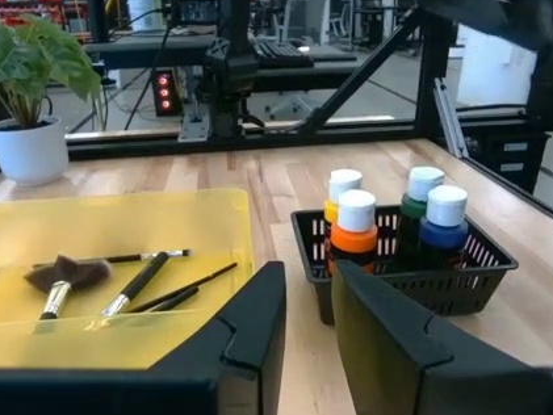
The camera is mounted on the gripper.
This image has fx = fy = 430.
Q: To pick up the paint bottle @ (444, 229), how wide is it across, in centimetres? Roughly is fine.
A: roughly 3 centimetres
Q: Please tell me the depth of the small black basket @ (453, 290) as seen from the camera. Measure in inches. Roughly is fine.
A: roughly 12 inches
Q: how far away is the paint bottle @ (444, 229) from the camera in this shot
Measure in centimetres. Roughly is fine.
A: roughly 31 centimetres
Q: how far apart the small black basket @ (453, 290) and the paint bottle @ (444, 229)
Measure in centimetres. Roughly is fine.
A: roughly 5 centimetres
